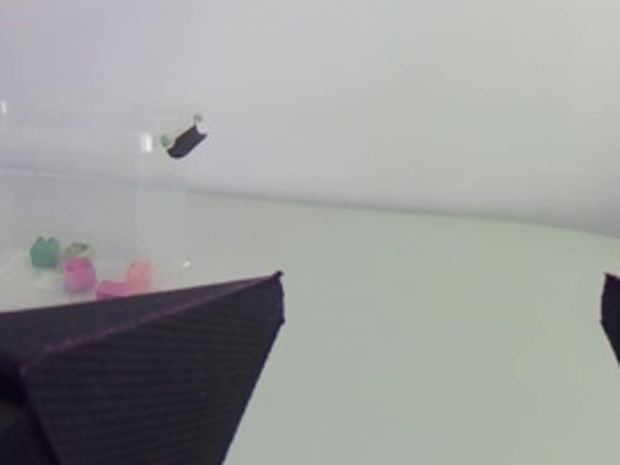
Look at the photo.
The spot at pixel column 539, row 201 and the spot at pixel column 393, row 320: which is further from the camera?
The spot at pixel column 539, row 201.
Camera-to-spot at pixel column 484, row 74 range?
718 millimeters.
For this image, determine the depth of the spot at pixel column 468, row 58.
714 millimeters.
Distance from camera: which is greater, the spot at pixel column 190, row 267 or the spot at pixel column 42, row 219?
The spot at pixel column 190, row 267.
Give the 3D distance separating the spot at pixel column 468, row 58 and the spot at pixel column 484, row 74.
35 millimeters.
Give the depth of the spot at pixel column 274, row 149 relative to the camera.
818 millimeters.
Measure the straight-line distance from the spot at pixel column 190, row 267 to the spot at pixel column 42, row 219.
200 millimeters.
I'd like to know the distance between the spot at pixel column 274, row 149 and the spot at pixel column 539, row 201.
433 millimeters.
